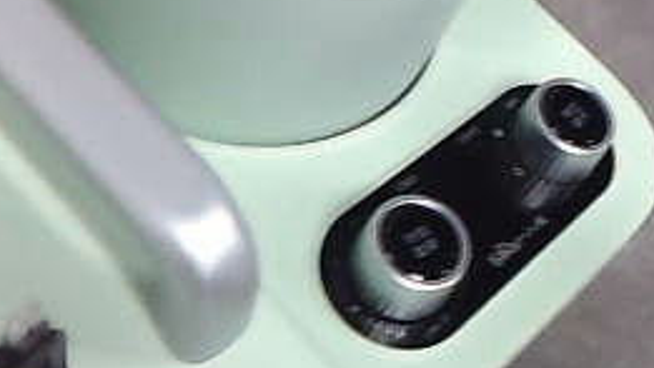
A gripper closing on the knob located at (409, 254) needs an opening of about three centimetres.
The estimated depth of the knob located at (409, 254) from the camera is thirty-four centimetres.
